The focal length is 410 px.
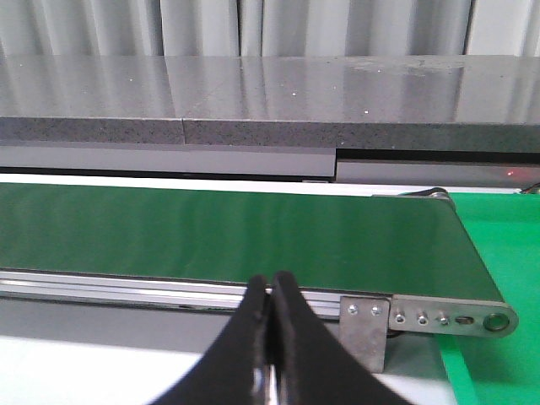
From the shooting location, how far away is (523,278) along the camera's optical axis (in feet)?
1.346

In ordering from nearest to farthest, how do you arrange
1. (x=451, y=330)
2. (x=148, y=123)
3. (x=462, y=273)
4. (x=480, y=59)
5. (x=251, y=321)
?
(x=251, y=321)
(x=451, y=330)
(x=462, y=273)
(x=148, y=123)
(x=480, y=59)

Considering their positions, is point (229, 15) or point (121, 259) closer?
point (121, 259)

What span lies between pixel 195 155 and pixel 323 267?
364 mm

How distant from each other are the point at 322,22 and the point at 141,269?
936 mm

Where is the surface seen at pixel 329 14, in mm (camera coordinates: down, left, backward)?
(-454, -159, -1066)

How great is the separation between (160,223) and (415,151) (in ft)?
1.256

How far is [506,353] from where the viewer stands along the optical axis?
32.7 cm

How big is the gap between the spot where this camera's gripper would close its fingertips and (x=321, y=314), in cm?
20.0

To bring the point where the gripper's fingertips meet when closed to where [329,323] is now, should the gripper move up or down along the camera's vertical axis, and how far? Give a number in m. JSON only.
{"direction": "down", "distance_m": 0.067}

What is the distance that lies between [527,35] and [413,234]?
96.7cm

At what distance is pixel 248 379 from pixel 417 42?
3.879 feet

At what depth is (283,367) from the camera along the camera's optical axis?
0.257ft

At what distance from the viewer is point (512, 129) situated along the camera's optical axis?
54.3 cm

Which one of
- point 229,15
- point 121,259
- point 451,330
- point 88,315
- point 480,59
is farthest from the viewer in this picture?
point 229,15

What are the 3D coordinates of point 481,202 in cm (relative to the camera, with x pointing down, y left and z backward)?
(1.1, -25.3, -49.6)

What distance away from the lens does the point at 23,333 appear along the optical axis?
1.188 feet

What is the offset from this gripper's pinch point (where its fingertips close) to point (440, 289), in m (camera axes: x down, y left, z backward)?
(0.036, -0.118, -0.175)

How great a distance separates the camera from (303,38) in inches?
43.30

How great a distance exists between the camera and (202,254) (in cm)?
34.0

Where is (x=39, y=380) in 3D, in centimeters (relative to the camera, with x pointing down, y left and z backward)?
(14.3, 17.3, -31.8)

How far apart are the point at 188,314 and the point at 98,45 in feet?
3.249

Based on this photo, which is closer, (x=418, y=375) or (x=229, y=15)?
(x=418, y=375)

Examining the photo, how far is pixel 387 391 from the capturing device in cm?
6.4

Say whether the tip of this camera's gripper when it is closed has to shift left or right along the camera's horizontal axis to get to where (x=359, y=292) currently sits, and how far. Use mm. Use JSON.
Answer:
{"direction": "right", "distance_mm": 62}

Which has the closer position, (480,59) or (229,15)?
(480,59)

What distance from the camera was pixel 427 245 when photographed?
0.343 meters
